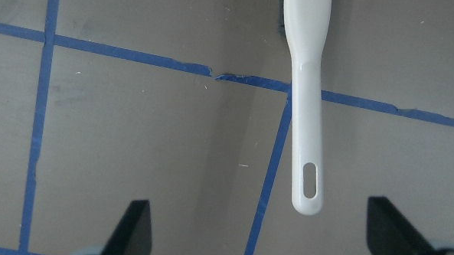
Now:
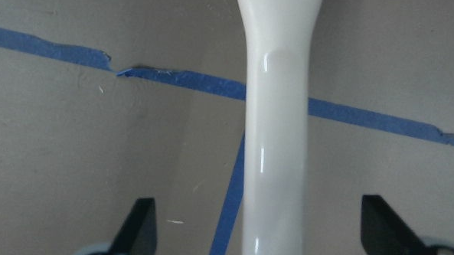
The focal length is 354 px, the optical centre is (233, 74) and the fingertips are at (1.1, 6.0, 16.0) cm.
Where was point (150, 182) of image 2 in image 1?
[230, 141]
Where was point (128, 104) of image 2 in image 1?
[219, 95]
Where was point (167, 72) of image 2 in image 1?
[241, 76]
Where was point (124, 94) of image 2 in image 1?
[218, 89]
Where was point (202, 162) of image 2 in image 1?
[259, 129]
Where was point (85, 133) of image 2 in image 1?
[195, 112]
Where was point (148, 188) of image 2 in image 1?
[228, 145]
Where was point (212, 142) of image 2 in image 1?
[265, 116]
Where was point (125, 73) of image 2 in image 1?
[220, 77]
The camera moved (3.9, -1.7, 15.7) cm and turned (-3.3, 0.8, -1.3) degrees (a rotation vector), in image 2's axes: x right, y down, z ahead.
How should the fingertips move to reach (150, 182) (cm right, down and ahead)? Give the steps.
In image 1: (230, 141)
Lens distortion: small
Without the rotation = (230, 141) rotated by (3.3, -0.8, 1.3) degrees = (224, 120)
Disparity in x = 224 - 150 = 74 px
Pixels from centre = 224 - 233 = -9 px
Depth = (focal length × move right - pixels from centre × move ahead) / disparity = (354 × 3.9 - (-9) × 15.7) / 74 = (1380.6 - (-141.3)) / 74 = 1521.9 / 74 = 20.6 cm
Right of the camera = (x - centre x) × depth / focal length = (150 - 233) × 20.6 / 354 = -4.8 cm
Down from the camera = (y - centre y) × depth / focal length = (182 - 74) × 20.6 / 354 = 6.3 cm
Offset = (right, down, depth) - fingertips = (-4.8, 6.3, 20.6) - (1.1, 6.0, 16.0) = (-5.9, 0.3, 4.6) cm
Would the fingertips close on that exact spot? no
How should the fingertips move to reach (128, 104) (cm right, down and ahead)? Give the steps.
In image 1: (219, 95)
Lens distortion: small
Without the rotation = (219, 95) rotated by (3.3, -0.8, 1.3) degrees = (214, 74)
Disparity in x = 214 - 128 = 86 px
Pixels from centre = 214 - 233 = -19 px
Depth = (focal length × move right - pixels from centre × move ahead) / disparity = (354 × 3.9 - (-19) × 15.7) / 86 = (1380.6 - (-298.3)) / 86 = 1678.9 / 86 = 19.5 cm
Right of the camera = (x - centre x) × depth / focal length = (128 - 233) × 19.5 / 354 = -5.8 cm
Down from the camera = (y - centre y) × depth / focal length = (104 - 74) × 19.5 / 354 = 1.7 cm
Offset = (right, down, depth) - fingertips = (-5.8, 1.7, 19.5) - (1.1, 6.0, 16.0) = (-6.9, -4.3, 3.5) cm
Would the fingertips close on that exact spot? no
